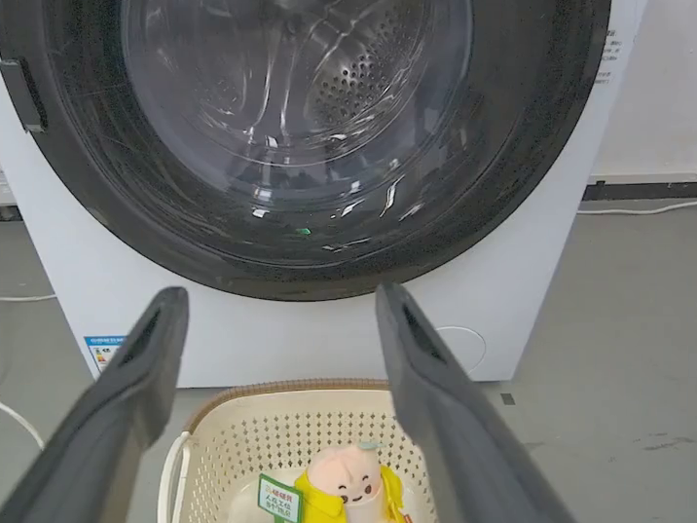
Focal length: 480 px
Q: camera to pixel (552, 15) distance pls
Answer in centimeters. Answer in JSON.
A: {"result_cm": 38.2}
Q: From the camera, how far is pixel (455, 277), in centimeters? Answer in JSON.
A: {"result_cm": 57.5}
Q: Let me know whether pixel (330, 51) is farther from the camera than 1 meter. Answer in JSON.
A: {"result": false}
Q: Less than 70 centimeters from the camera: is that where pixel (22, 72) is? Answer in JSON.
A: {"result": true}
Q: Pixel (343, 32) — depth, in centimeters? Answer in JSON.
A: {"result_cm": 44.4}
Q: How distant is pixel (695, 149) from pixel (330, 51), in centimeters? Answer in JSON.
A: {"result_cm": 103.2}
